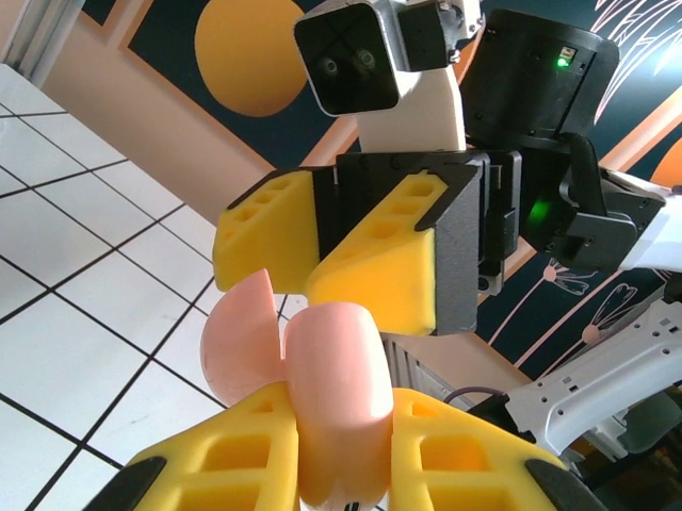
Please tell me the depth of the point at 39,62 as seen from the camera. Report lengths in centimetres.
Approximately 62.4 cm
How far is the point at 344,285 away from the point at 541,298? Report lengths in centimetres.
Approximately 69.3 cm
Assess if the point at 659,72 is at a larger distance from the camera than the point at 204,392. Reply YES or NO.
YES
Find the distance between the point at 127,429 and the camera. Report lengths in centimetres.
Approximately 31.0 cm
So which is further, the point at 201,178 or the point at 344,285?
The point at 201,178
Between the point at 659,72 and the point at 39,62, what's the distance? Report lengths in centimetres.
Approximately 89.5 cm
Camera distance of the point at 541,298? Report lengths in centimetres.
Approximately 71.7 cm
